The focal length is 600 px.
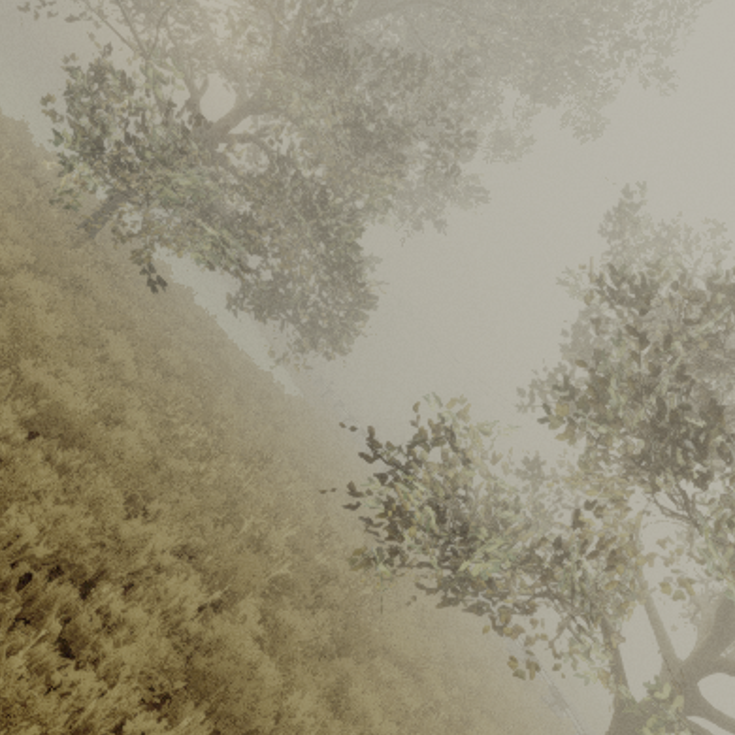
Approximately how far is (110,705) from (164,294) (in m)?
14.6

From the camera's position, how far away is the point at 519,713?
1421 centimetres

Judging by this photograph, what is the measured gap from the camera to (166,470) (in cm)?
862

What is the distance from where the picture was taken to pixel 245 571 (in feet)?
23.1

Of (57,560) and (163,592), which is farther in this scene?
(163,592)

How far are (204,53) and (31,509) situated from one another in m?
16.0

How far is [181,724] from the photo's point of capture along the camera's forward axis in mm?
4550

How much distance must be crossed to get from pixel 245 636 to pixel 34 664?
2.09 m

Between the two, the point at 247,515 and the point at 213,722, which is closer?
the point at 213,722

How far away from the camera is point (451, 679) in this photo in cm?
1192

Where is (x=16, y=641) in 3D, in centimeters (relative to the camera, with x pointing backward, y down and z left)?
(-444, 195, 243)

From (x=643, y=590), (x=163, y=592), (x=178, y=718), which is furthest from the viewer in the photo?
(x=643, y=590)

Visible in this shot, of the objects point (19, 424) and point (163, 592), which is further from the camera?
point (19, 424)

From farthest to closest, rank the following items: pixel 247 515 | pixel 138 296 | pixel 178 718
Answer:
pixel 138 296 → pixel 247 515 → pixel 178 718

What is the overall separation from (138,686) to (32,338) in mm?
4492

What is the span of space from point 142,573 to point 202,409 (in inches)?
238

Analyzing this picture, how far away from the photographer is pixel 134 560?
20.0 ft

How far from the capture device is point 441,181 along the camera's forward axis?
18.1 m

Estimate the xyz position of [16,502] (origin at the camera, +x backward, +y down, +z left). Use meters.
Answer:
(-4.93, 1.06, 2.64)

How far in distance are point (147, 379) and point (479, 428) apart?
5675 millimetres

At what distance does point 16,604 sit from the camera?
15.4ft

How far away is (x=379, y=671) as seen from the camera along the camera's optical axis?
858cm
